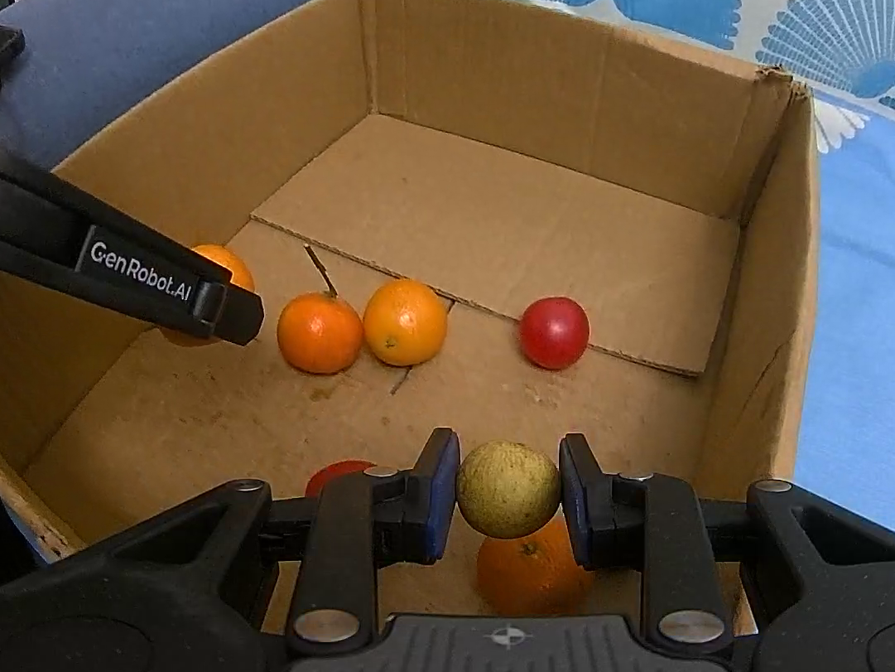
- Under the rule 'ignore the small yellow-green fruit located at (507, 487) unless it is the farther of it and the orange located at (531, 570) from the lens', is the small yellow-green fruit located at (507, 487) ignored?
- yes
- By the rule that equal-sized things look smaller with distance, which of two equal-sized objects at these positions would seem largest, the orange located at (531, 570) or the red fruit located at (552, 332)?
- the orange
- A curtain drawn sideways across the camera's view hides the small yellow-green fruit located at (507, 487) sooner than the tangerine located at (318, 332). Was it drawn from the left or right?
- right
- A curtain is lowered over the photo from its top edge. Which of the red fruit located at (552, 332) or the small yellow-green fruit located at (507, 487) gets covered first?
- the red fruit
